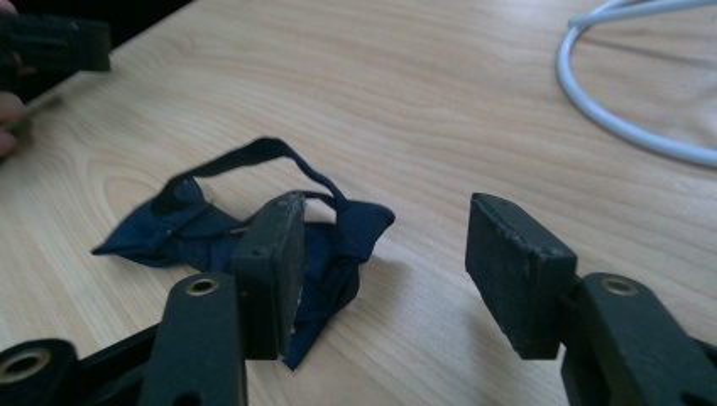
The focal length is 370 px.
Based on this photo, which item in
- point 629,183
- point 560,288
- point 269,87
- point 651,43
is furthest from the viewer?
point 269,87

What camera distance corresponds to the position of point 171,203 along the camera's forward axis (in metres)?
0.146

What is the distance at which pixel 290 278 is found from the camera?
0.079 metres

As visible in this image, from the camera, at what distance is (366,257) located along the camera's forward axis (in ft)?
0.376

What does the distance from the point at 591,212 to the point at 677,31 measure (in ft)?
0.403

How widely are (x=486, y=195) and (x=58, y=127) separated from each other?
12.23 inches

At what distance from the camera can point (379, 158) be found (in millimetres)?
172

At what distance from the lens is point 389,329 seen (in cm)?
12.1

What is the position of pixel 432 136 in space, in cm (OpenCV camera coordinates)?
(3.5, -3.1, 17.3)

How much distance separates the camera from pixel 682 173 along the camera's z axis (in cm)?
13.2

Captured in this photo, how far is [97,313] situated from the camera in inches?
5.98

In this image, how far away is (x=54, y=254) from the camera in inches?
7.13

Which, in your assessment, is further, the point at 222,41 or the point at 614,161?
the point at 222,41

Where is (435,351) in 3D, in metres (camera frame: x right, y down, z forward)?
(0.024, 0.046, 0.114)

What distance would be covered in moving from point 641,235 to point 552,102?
0.245 feet

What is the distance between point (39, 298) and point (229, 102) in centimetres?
14.2

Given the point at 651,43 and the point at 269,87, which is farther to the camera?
the point at 269,87

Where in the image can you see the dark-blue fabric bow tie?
(208, 247)
